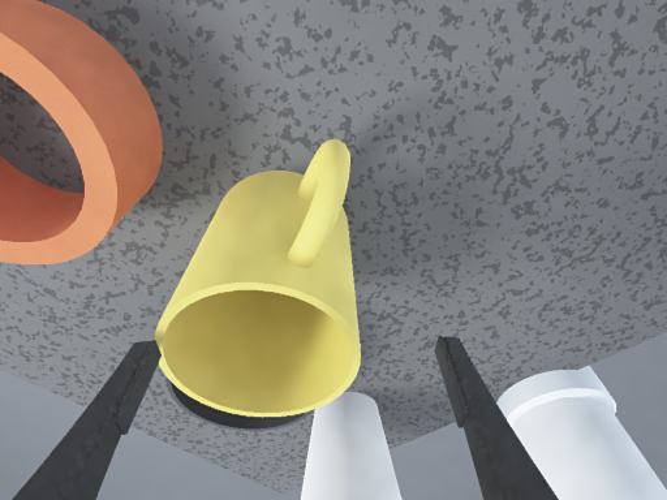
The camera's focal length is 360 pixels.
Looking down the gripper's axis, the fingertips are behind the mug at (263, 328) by 5.0 centimetres.
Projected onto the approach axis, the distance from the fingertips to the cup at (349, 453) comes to 3.9 centimetres.
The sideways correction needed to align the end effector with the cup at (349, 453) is 2.5 centimetres to the right.
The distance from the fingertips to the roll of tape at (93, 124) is 10.7 centimetres.
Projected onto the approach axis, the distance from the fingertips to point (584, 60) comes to 9.5 centimetres.
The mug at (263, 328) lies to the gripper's left.
